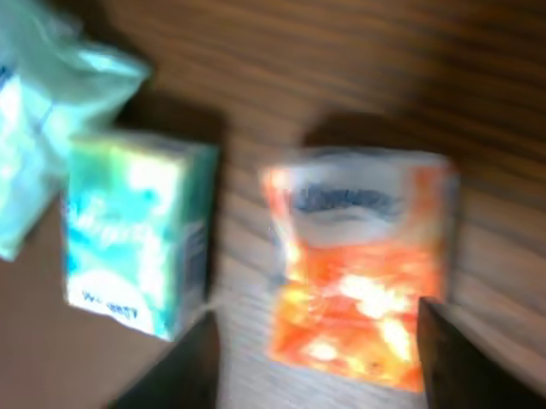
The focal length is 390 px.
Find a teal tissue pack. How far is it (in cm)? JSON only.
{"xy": [142, 175], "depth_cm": 13.3}
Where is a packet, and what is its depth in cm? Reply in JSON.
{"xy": [357, 200], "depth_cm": 11.0}
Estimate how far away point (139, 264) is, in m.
0.141
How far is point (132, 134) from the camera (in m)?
0.147
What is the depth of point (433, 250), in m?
0.111
